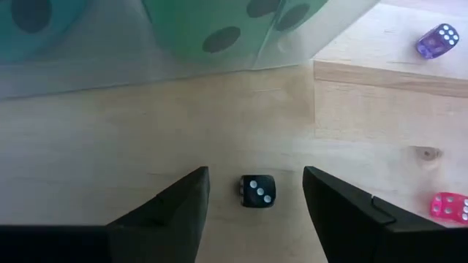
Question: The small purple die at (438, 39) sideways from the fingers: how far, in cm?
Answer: To line the gripper up with the small purple die at (438, 39), it needs to move 10.3 cm to the right.

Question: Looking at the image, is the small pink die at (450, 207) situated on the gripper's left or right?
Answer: Relative to the gripper, the small pink die at (450, 207) is on the right.

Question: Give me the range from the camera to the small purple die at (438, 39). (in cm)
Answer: The camera sees the small purple die at (438, 39) at a depth of 13.2 cm.

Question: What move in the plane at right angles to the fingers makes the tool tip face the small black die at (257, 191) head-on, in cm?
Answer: Lining up the fingers on the small black die at (257, 191) means moving them 0.1 cm to the left and 0.4 cm down.

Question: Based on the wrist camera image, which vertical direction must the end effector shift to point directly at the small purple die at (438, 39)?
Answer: In the camera picture, the jaws need to travel toward the small purple die at (438, 39) by going up.

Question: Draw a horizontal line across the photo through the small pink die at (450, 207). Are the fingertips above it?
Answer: Yes.

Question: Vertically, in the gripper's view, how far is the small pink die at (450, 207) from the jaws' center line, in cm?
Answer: The end-effector-frame vertical offset from the gripper line to the small pink die at (450, 207) comes out to 1.9 cm down.

